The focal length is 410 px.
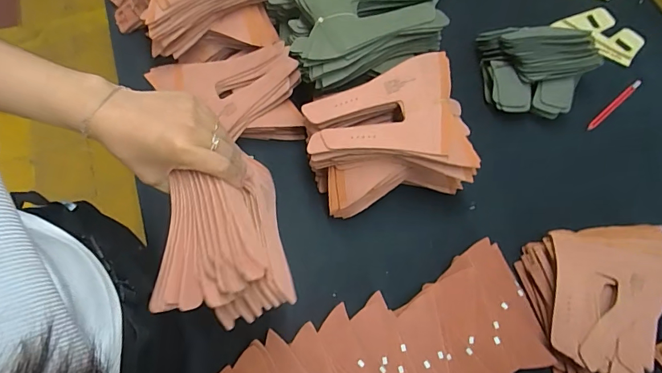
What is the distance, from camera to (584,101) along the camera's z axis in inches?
26.72

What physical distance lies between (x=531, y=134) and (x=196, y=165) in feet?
1.766

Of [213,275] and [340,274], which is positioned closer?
[213,275]

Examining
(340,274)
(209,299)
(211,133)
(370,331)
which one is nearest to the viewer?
(209,299)

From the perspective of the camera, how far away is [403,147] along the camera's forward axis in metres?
0.508

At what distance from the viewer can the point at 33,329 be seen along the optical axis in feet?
0.694

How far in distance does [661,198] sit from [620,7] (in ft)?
1.300

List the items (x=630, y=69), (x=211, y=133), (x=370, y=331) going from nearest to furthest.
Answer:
1. (x=211, y=133)
2. (x=370, y=331)
3. (x=630, y=69)

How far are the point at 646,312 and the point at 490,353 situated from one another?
7.67 inches

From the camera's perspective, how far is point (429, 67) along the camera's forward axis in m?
0.539

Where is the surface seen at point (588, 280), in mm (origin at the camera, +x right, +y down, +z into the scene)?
(325, 118, 516)

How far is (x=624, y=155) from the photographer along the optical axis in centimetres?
64.2

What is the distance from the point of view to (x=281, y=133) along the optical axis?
646mm

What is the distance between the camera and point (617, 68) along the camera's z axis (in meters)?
0.719

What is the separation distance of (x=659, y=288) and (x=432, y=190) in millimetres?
302

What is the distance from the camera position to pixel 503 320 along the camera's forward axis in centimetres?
52.1

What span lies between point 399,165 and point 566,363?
0.325m

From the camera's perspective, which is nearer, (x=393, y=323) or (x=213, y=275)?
(x=213, y=275)

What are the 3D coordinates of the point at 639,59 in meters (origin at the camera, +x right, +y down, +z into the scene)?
(0.545, -0.224, 0.723)

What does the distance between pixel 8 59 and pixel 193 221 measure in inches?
7.64

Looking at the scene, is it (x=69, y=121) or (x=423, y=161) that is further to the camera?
(x=423, y=161)

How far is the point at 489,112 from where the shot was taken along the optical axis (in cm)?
66.7

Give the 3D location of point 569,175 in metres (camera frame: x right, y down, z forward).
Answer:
(0.363, -0.016, 0.623)
